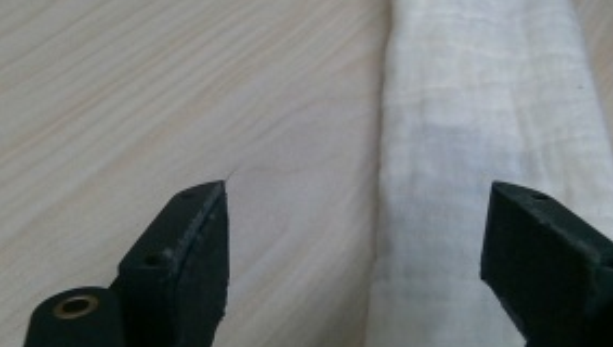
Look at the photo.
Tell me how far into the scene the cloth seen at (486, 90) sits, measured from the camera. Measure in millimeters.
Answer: 179 millimeters
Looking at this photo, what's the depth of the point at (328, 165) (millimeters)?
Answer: 161 millimeters
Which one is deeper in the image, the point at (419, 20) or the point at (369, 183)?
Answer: the point at (419, 20)
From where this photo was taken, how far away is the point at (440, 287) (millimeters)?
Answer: 141 millimeters
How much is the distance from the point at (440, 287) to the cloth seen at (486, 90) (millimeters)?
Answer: 82 millimeters
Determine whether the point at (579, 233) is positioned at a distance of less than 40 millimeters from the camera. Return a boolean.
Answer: false
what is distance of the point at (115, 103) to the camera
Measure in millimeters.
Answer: 172 millimeters
